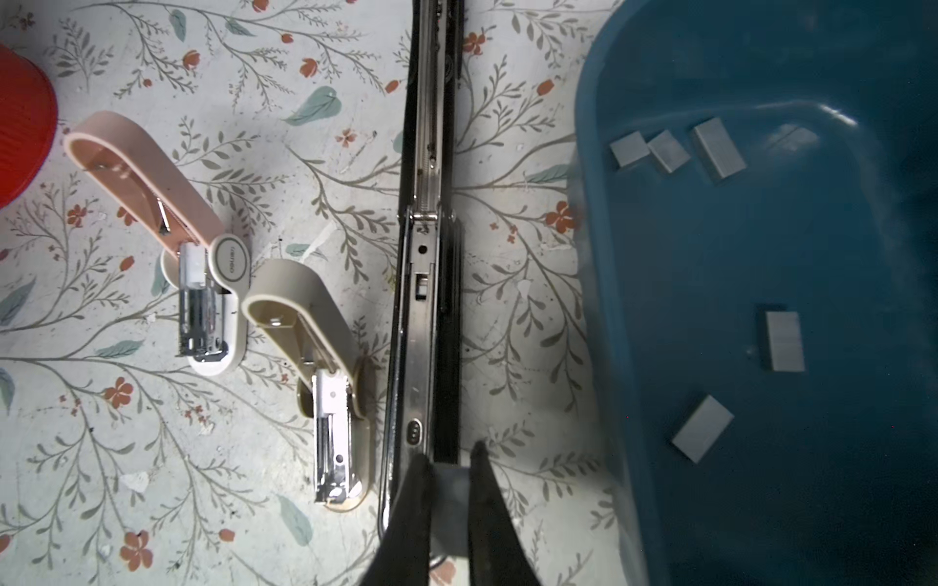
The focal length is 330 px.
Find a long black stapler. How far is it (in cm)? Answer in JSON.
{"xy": [425, 314], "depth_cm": 13.9}
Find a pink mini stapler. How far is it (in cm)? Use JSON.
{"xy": [152, 187], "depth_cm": 13.0}
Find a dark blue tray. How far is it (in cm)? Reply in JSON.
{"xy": [660, 279], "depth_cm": 15.3}
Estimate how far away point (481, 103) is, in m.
0.18
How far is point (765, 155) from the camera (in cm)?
15.5
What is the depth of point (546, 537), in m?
0.15
